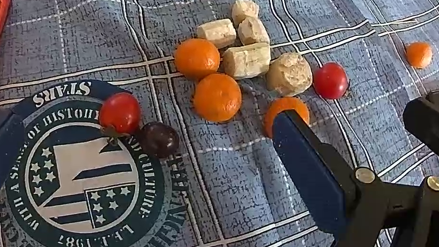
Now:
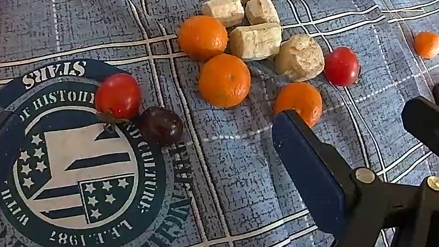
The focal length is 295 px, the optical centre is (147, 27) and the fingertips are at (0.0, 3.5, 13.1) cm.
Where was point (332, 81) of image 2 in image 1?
[321, 95]
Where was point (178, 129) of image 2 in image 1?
[174, 142]
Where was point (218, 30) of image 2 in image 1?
[210, 52]
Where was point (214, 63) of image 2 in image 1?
[207, 81]
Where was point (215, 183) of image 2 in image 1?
[209, 190]
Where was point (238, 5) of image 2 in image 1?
[230, 27]
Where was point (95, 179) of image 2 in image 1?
[100, 188]
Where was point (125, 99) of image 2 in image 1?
[126, 115]
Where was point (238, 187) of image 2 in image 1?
[230, 194]
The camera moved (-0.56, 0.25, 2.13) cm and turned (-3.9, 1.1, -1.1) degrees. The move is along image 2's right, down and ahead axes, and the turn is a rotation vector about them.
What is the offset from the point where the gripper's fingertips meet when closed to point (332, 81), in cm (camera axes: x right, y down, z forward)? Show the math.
Match in image 1: (321, 95)
Lens distortion: too large to triangulate
Depth ≈ 20.7 cm
Right of the camera ≈ 15.3 cm
Down from the camera ≈ 4.5 cm
Offset = (right, down, depth) - fingertips = (15.3, 4.5, 20.7) - (0.0, 3.5, 13.1) = (15.3, 1.0, 7.6) cm
Between the fingers? no
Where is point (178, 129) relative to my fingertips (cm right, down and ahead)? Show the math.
Match in image 1: (174, 142)
Lens distortion: small
With the camera's turn undone = (174, 142) rotated by (3.9, -1.1, 1.1) degrees = (166, 120)
Disparity in x = 166 - 178 = -12 px
Pixels from centre = 166 - 147 = 19 px
Depth = (focal length · move right - pixels from centre · move ahead) / disparity = (295 · (-0.56) - 19 · 2.13) / (-12) = (-165.2 - 40.47) / (-12) = -205.67 / (-12) = 17.1 cm
Right of the camera ≈ 1.9 cm
Down from the camera ≈ 6.3 cm
Offset = (right, down, depth) - fingertips = (1.9, 6.3, 17.1) - (0.0, 3.5, 13.1) = (1.9, 2.8, 4.0) cm
Between the fingers? no
